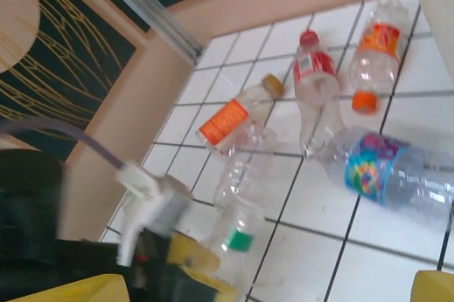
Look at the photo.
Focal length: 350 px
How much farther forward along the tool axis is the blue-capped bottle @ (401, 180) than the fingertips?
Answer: 0.211 m.
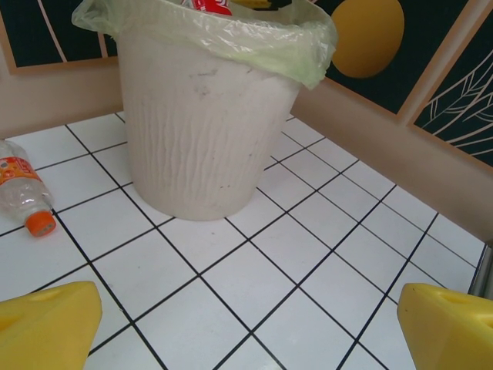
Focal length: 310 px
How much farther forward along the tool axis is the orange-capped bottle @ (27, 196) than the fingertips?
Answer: 0.272 m.
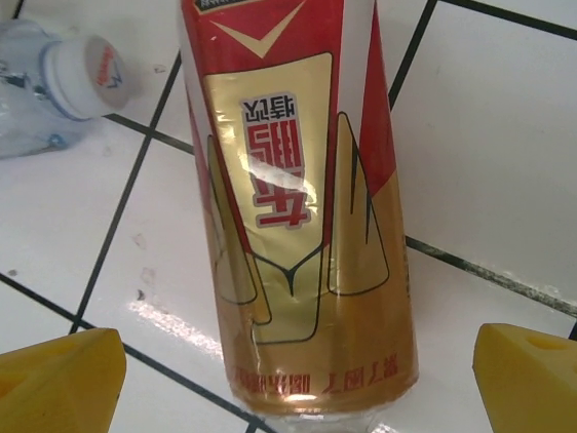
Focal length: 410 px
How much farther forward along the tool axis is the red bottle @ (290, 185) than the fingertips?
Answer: 0.034 m.
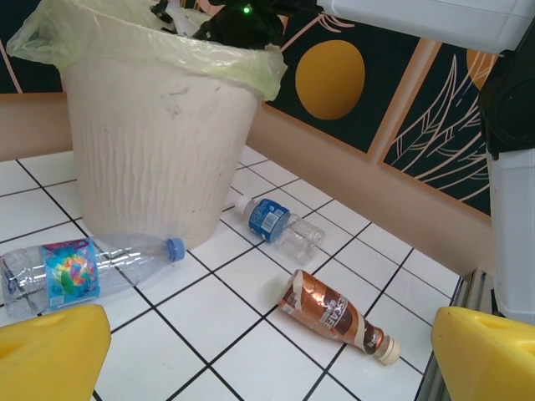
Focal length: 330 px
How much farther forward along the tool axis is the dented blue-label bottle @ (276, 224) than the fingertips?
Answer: 0.396 m.
